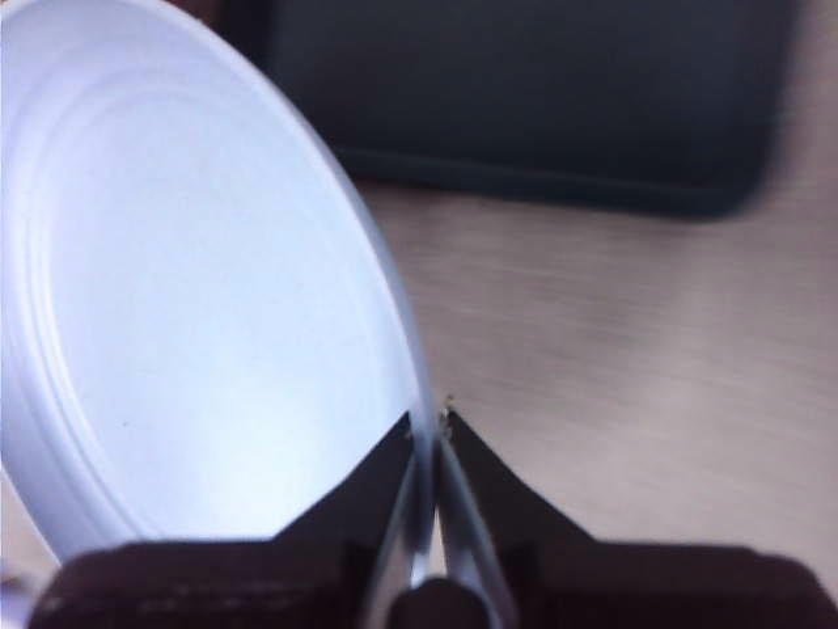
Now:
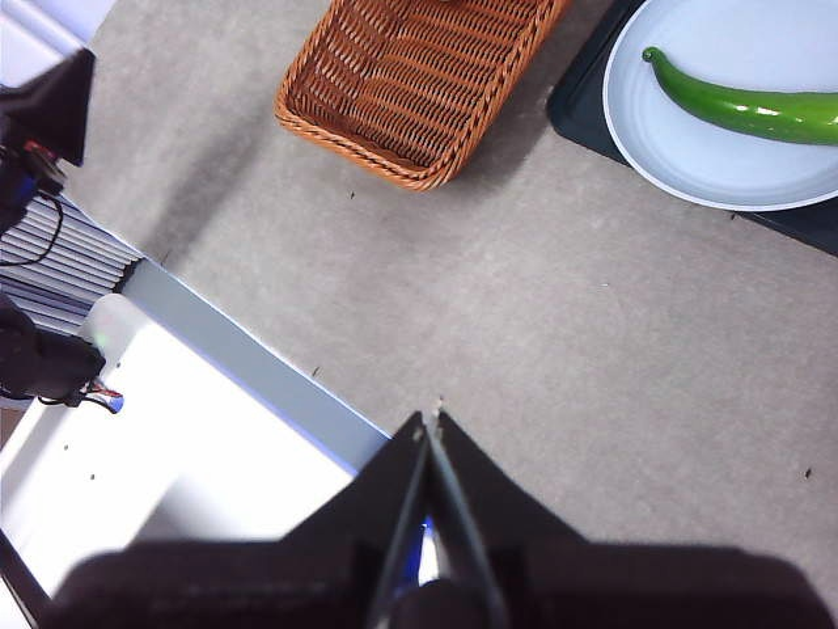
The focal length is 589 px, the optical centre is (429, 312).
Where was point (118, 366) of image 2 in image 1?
out of view
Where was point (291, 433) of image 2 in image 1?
out of view
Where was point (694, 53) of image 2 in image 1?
out of view
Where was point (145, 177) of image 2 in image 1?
out of view
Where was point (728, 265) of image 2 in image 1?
[514, 279]
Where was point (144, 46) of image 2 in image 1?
out of view
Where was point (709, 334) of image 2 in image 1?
[523, 391]
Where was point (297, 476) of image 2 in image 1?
out of view
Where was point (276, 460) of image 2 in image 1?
out of view
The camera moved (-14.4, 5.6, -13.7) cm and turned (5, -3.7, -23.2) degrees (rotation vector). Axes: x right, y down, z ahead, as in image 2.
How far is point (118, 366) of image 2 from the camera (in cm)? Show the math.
Same point in image 1: out of view, so can't triangulate
Depth by eye ≈ 59.3 cm
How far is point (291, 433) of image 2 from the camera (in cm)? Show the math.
Same point in image 1: out of view, so can't triangulate
Depth by eye ≈ 50.5 cm
